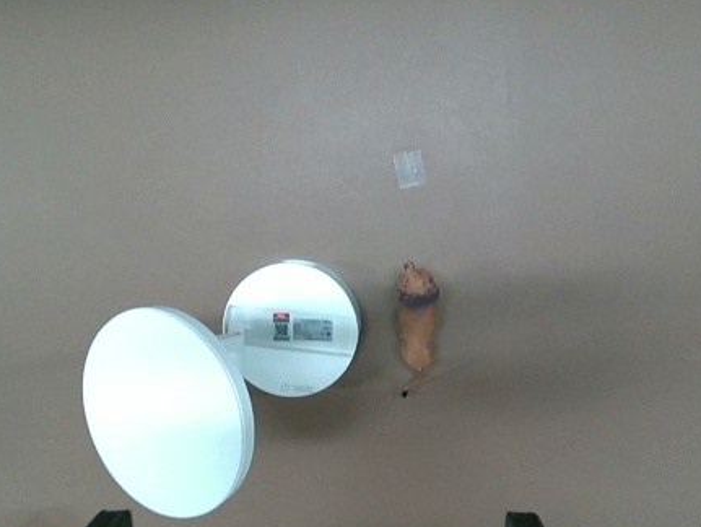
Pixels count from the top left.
What is the depth value of the surface at (516,400) in millimetres? No need to be exact. Number only.
Answer:
563
What is the depth value of the lion statue at (420,335) in millimetres? No need to be exact. Number only.
Answer:
508
What is the depth value of the surface at (469,205) in millimetres? No need to be exact. Number only.
Answer:
548
What is the depth value of the surface at (609,25) in millimetres? No need to be exact. Number only.
Answer:
523
What is the depth value of the surface at (166,187) in millimetres? No need to be exact. Number only.
Answer:
566
What is the depth value of the surface at (656,466) in millimetres? No need to be exact. Number only.
Answer:
560
I'd like to know the distance between the lion statue at (420,335) and the surface at (609,25). Use millimetres. No need to be exact. Number only.
Answer:
301
